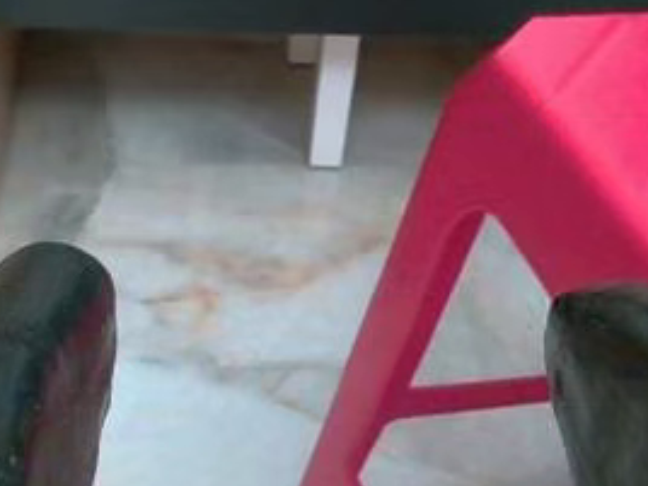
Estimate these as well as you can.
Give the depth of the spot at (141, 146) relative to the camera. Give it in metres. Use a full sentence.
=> The distance from the camera to the spot at (141, 146) comes out to 1.132 m.
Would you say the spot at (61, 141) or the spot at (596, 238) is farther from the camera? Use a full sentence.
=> Of the pair the spot at (61, 141) and the spot at (596, 238), the one farther out is the spot at (61, 141).
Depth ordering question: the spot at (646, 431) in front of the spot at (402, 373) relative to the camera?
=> yes
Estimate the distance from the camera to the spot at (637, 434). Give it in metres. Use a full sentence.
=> The picture puts the spot at (637, 434) at a depth of 0.082 m.
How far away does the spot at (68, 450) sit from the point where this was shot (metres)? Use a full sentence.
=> Seen from the camera, the spot at (68, 450) lies at a depth of 0.081 m.
